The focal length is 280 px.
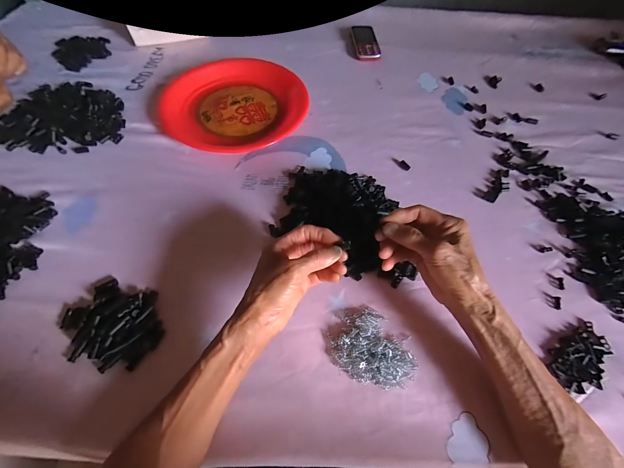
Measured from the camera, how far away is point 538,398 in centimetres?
26.3

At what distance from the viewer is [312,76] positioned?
593 mm

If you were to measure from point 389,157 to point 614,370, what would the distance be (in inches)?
15.64

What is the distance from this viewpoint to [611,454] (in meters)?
0.244

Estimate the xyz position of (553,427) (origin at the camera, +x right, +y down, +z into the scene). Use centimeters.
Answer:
(21.9, 17.5, 25.6)

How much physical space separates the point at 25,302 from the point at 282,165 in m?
0.380

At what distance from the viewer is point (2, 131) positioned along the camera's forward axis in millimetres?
496

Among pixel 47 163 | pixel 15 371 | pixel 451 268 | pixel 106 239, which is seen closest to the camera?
pixel 451 268

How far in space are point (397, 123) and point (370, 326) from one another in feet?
1.248

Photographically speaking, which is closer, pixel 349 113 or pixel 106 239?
pixel 106 239

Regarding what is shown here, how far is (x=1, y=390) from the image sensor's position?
29.7 cm

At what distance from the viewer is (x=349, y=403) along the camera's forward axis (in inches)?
12.00

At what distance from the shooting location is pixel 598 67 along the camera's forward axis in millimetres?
590

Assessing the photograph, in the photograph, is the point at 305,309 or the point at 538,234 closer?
the point at 305,309

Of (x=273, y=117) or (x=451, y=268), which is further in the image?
(x=273, y=117)

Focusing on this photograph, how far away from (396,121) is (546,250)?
12.54 inches

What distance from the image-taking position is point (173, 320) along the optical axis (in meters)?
0.345

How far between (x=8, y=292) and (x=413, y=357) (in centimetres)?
50.0

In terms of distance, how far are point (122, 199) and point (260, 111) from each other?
279 millimetres

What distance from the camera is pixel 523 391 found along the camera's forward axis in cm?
26.8

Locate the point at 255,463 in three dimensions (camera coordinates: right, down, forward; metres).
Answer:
(-0.057, 0.230, 0.282)

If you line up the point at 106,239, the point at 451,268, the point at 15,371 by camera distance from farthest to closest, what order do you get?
the point at 106,239 → the point at 15,371 → the point at 451,268

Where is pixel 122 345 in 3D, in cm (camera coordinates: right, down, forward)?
(-21.1, 12.5, 31.5)
